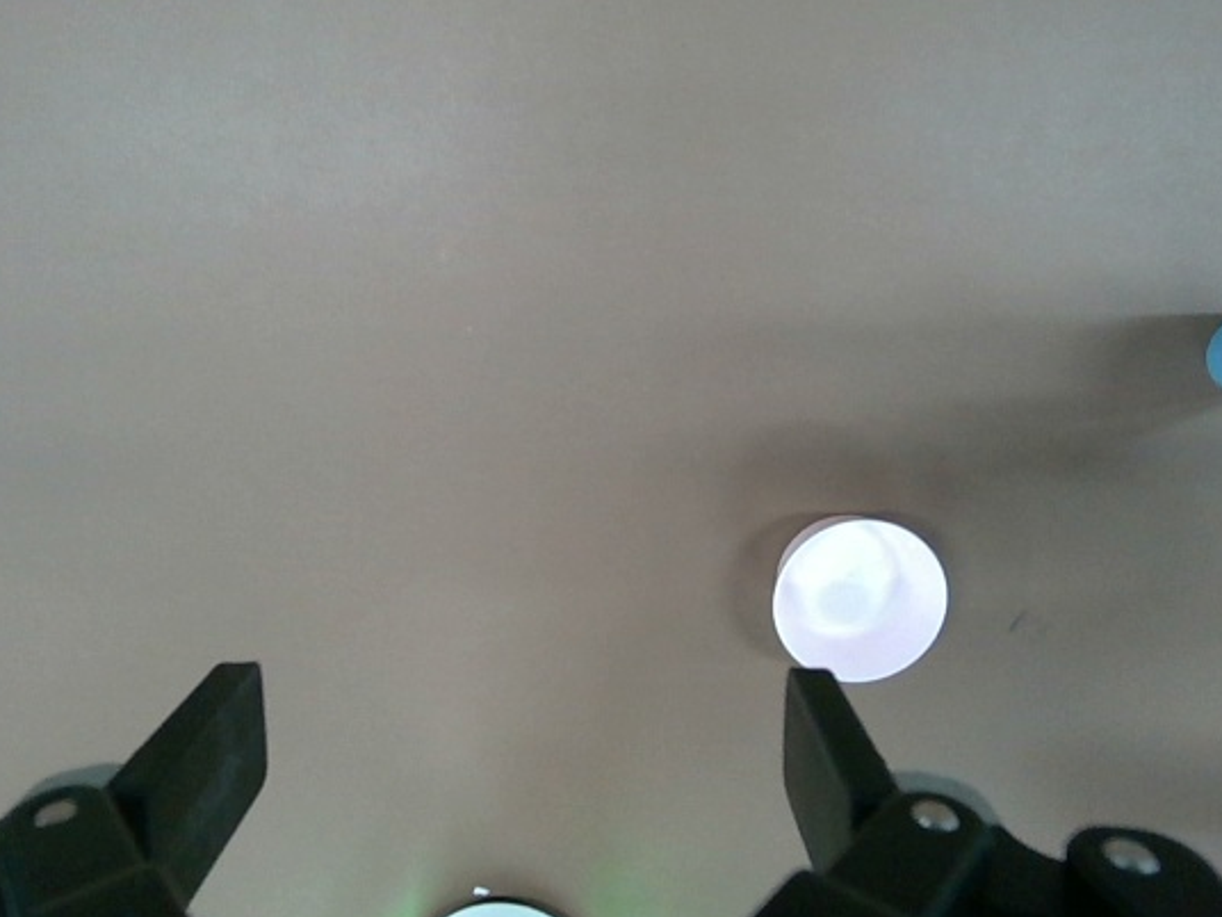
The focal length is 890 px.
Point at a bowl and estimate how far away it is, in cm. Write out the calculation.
Pixel: (858, 601)
Edge pixels: (775, 579), (945, 621)
Size in pixels = √((945 − 775)² + (621 − 579)²) = 175 px
Real size ≈ 12.4 cm
Distance = focal length × real size ÷ size in pixels = 890 × 12.4 ÷ 175 = 63.1 cm
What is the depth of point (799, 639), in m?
0.640
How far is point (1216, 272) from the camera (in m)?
0.600
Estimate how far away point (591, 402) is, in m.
0.626
